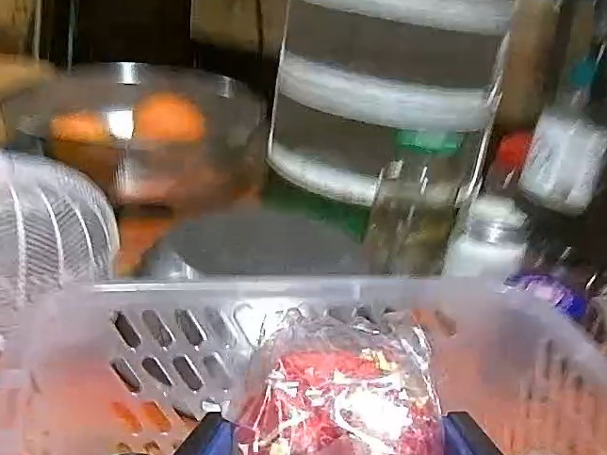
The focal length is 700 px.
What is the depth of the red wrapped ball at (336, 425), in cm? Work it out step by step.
Real size ~ 4.0 cm
Edge pixels: (238, 428), (440, 423)
Size in pixels = sqrt((440 - 238)**2 + (428 - 423)**2) = 202 px
Distance from the camera = focal length * real size / size in pixels = 700 * 4.0 / 202 = 13.9 cm
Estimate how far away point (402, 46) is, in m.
0.638
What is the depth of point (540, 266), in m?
0.553
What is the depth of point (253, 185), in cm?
78.2
